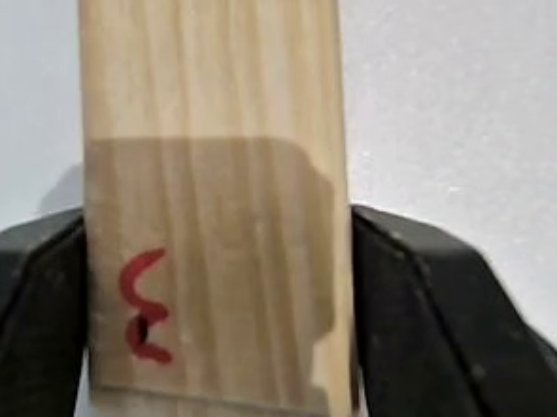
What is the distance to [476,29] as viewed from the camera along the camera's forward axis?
4.14 inches

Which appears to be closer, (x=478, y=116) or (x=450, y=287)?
(x=450, y=287)

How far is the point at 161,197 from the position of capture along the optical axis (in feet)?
0.287

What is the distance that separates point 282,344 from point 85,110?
0.048 m

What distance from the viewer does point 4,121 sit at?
0.100 m

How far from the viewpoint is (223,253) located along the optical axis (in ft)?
0.287

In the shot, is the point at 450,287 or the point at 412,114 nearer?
the point at 450,287

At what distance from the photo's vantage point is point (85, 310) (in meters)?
0.088

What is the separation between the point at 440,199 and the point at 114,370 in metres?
0.062

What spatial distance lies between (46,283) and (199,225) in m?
0.024

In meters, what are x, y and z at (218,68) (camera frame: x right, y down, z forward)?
(-0.009, -0.022, 0.088)

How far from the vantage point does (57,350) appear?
78 millimetres

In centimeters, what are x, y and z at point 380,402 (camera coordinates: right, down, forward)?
(1.4, 2.8, 8.5)

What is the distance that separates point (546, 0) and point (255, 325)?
0.077 metres

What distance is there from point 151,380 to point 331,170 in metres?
0.043

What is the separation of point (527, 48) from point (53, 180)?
0.088 m

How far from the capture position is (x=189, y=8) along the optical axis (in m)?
0.088

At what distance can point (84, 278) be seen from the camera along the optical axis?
0.286 feet

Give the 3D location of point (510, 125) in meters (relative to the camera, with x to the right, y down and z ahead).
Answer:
(0.041, -0.015, 0.105)

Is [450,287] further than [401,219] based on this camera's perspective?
No

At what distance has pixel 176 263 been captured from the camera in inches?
3.45
